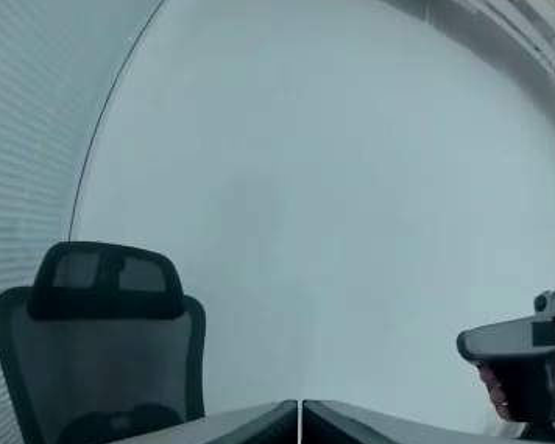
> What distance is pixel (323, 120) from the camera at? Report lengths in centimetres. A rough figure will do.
The depth is 99 cm.
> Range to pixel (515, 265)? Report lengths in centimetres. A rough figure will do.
It's about 99 cm away.
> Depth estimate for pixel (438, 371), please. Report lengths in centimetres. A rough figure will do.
Its depth is about 88 cm.
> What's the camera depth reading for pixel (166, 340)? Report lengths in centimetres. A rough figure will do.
It's about 54 cm away.
